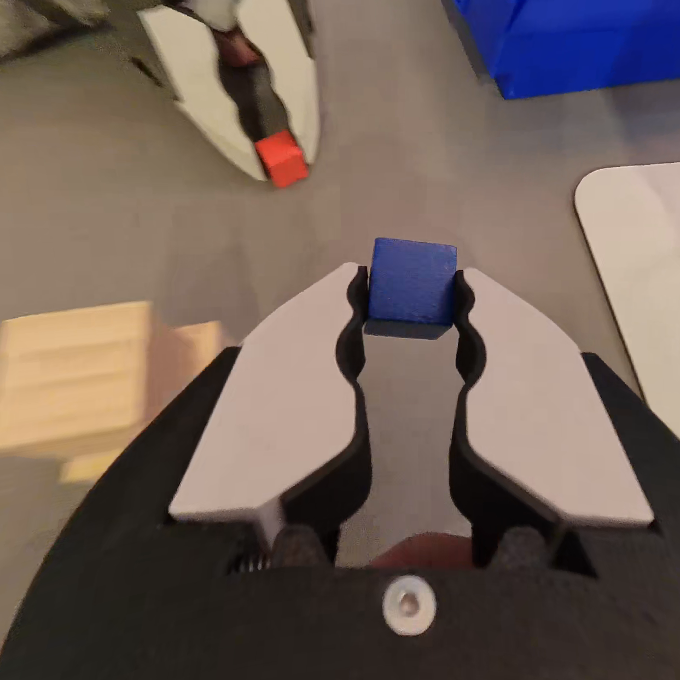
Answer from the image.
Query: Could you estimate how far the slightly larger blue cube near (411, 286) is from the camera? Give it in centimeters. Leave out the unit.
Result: 12.5
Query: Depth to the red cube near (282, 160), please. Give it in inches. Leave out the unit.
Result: 9.8
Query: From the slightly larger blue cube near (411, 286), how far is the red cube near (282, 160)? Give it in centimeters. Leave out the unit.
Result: 16.0
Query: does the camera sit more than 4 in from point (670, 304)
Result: Yes.
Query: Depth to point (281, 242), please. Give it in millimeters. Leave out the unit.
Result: 256
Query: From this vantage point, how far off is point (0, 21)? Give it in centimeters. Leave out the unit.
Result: 28.9
